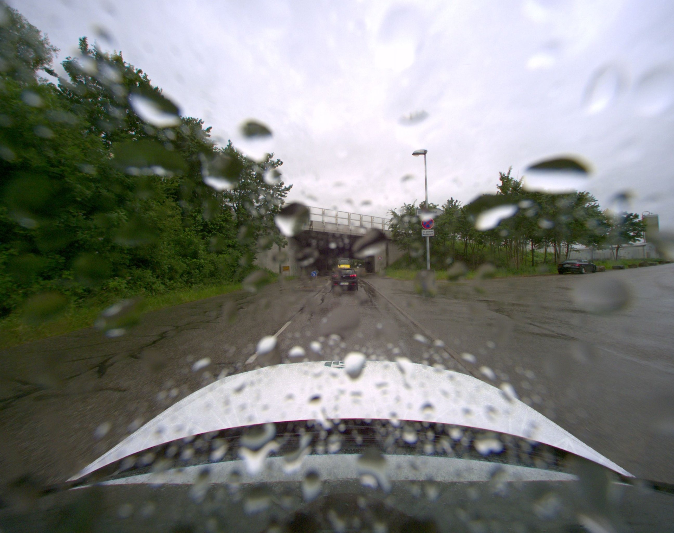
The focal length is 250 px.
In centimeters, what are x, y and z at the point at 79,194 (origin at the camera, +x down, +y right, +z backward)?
(-205, -768, -740)

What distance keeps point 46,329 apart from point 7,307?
5.61ft

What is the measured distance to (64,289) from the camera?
751 centimetres

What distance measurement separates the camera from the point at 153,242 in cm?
1223

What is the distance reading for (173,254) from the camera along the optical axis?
1447 cm

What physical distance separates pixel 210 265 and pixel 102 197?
7.32m

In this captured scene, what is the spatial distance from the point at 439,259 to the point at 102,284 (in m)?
43.9

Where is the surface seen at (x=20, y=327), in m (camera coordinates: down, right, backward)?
(1.37, -7.17, -5.63)

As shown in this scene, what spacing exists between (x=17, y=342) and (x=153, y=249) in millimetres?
7619

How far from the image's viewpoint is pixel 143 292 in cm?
1017

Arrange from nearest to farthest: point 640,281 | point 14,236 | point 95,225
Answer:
1. point 14,236
2. point 95,225
3. point 640,281

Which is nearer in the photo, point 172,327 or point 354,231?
point 172,327

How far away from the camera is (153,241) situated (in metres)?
11.2

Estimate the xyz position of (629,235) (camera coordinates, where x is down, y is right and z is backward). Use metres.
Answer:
(-4.68, 46.50, -40.76)

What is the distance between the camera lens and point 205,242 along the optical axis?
18109 millimetres

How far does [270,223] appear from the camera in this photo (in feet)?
98.9

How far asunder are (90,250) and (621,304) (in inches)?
692

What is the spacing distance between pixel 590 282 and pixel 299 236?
3653 cm

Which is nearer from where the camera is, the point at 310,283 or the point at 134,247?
the point at 134,247

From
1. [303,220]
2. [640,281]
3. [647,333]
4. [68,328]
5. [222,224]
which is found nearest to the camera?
[647,333]

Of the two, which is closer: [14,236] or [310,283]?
[14,236]

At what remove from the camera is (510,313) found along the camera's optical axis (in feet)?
24.6

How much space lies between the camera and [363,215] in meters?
44.8
